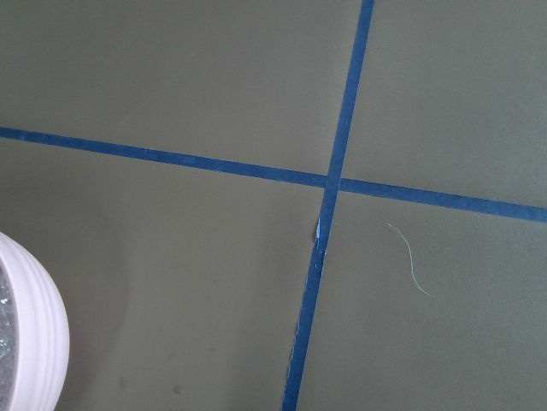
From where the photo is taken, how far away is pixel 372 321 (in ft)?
0.91

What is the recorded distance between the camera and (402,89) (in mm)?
313

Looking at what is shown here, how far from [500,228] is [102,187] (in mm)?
314

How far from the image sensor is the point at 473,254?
27.6 centimetres

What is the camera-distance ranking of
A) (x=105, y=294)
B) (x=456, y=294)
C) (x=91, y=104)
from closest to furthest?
1. (x=456, y=294)
2. (x=105, y=294)
3. (x=91, y=104)

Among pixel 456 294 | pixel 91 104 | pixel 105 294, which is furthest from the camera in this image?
pixel 91 104

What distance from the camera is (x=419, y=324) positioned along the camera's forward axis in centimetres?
27.1

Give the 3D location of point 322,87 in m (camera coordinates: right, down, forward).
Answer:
(0.040, -0.096, 0.325)

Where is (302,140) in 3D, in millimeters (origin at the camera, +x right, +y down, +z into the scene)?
(23, -51, 317)

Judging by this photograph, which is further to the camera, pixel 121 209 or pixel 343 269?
pixel 121 209

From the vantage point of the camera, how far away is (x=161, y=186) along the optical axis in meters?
0.33

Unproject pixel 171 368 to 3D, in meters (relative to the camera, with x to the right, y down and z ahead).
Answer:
(-0.077, 0.122, 0.293)

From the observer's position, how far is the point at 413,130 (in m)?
0.30

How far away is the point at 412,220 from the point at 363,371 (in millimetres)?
111

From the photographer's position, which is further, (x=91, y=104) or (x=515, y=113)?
(x=91, y=104)

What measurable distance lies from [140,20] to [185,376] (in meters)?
0.32

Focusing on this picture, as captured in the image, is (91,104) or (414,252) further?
(91,104)

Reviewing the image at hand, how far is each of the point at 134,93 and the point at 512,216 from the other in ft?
1.06

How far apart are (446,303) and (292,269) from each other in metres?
0.11

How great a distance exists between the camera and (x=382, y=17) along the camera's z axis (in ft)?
1.08

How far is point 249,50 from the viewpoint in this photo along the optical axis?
13.59 inches

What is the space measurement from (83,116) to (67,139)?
0.084ft

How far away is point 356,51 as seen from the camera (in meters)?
0.33
